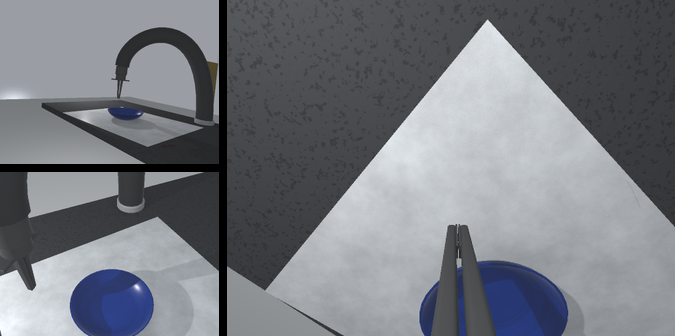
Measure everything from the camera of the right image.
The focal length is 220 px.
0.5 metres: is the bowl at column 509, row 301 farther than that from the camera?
No
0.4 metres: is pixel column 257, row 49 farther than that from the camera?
No
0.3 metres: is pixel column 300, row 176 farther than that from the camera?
No
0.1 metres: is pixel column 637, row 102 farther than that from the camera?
Yes
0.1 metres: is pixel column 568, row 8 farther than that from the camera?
Yes
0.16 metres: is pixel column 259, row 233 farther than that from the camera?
Yes
